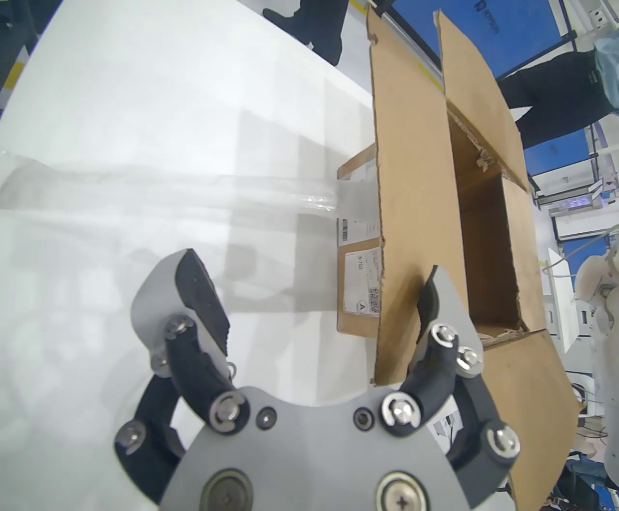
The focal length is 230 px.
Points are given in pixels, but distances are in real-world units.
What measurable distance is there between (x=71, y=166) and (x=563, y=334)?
6.225 feet

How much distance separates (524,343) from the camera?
0.239 metres

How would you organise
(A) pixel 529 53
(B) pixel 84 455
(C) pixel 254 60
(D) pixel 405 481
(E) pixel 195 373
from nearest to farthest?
(D) pixel 405 481
(E) pixel 195 373
(B) pixel 84 455
(C) pixel 254 60
(A) pixel 529 53

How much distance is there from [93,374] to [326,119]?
0.393 m

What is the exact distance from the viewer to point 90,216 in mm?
173

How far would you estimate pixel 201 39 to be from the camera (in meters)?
0.245

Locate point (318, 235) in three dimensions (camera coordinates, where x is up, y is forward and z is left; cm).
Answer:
(2.6, 30.6, -0.4)

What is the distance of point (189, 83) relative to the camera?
9.14 inches

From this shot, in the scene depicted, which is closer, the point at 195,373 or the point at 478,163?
the point at 195,373

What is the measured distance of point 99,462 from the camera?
151 mm

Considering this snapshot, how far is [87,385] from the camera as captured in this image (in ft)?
0.514

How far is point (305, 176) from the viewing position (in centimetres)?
30.7

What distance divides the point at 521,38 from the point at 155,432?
10.535 feet

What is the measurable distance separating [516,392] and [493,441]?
0.596 feet

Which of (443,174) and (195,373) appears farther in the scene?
(443,174)

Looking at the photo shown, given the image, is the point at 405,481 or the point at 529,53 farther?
the point at 529,53

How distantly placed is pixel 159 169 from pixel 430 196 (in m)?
0.232

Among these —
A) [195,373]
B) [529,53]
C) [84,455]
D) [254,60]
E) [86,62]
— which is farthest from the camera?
[529,53]

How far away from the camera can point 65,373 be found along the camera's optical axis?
5.94 inches

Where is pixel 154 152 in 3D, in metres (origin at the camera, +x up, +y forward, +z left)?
(0.095, 0.205, 0.149)

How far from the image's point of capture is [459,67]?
0.743 ft

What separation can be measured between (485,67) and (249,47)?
302 mm

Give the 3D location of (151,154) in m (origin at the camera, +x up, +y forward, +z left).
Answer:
(0.092, 0.204, 0.151)
